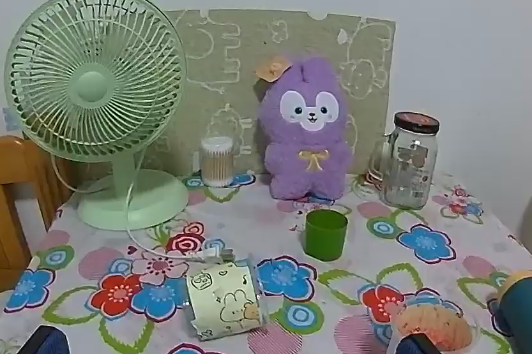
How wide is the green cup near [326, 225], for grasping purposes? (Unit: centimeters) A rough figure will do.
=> 5
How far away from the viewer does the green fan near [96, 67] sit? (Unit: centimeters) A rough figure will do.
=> 38
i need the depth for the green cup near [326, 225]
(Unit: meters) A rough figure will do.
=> 0.49
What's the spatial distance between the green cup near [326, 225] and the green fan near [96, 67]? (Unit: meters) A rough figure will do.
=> 0.33
